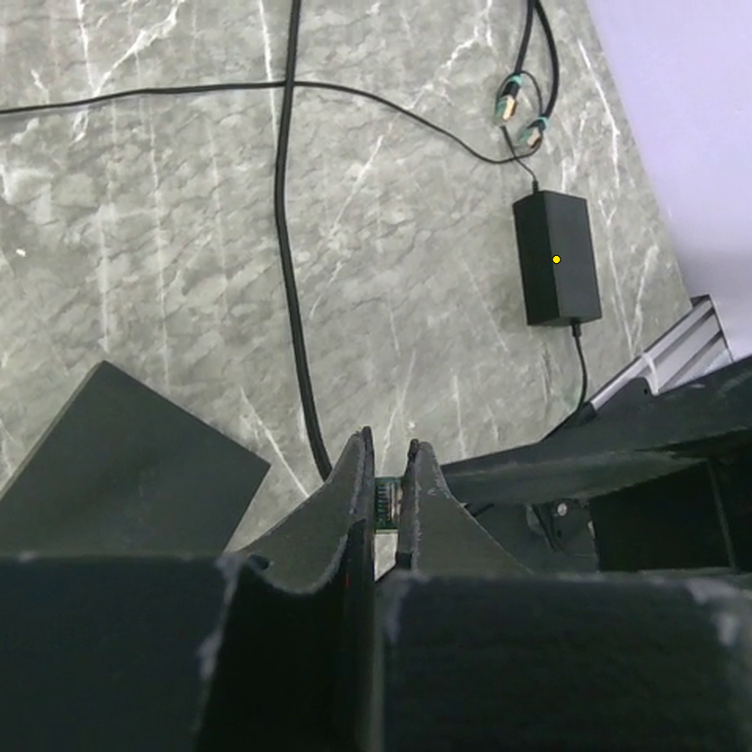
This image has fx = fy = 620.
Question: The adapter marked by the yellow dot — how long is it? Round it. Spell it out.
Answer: Eleven centimetres

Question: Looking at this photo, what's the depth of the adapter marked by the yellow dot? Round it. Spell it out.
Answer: Forty-nine centimetres

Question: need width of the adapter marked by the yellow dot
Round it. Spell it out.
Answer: Six centimetres

